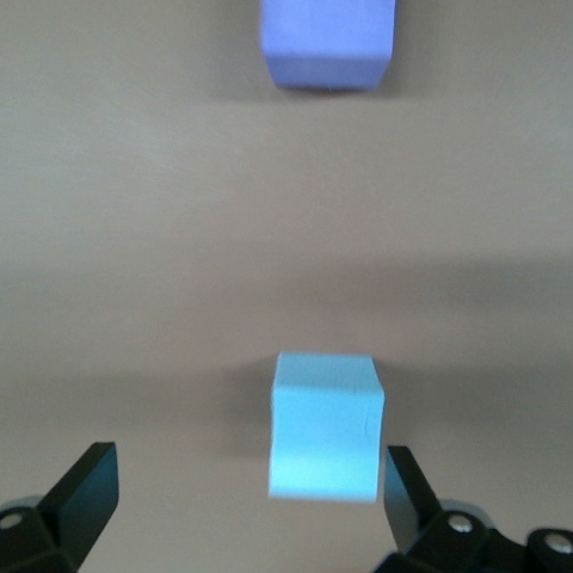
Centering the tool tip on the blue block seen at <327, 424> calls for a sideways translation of 3.3 cm right.
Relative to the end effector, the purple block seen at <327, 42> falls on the right.
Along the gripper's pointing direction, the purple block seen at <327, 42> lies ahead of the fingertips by 6.6 cm.
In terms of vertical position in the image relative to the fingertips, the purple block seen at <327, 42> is further up.
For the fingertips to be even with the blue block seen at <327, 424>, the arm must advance 7.2 cm.
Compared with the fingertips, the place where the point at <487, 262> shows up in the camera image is higher.
